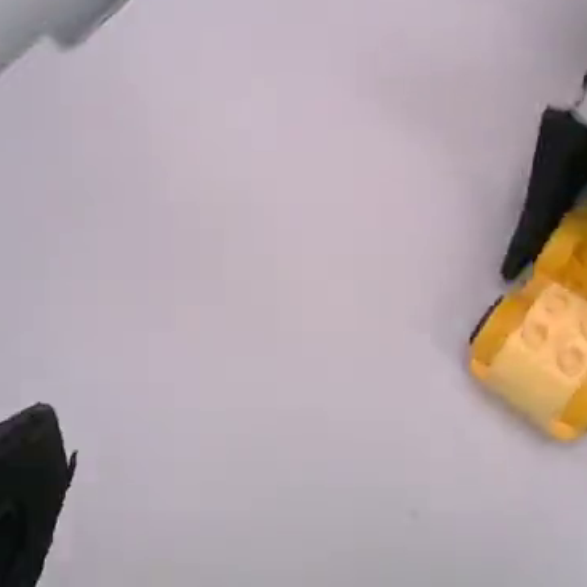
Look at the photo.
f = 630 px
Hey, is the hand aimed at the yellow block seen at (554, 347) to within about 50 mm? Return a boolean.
False
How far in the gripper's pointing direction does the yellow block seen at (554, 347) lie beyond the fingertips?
I'd say 4.9 in.
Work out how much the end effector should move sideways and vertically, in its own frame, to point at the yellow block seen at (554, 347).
You'd move 2.9 in right and 3.3 in down.
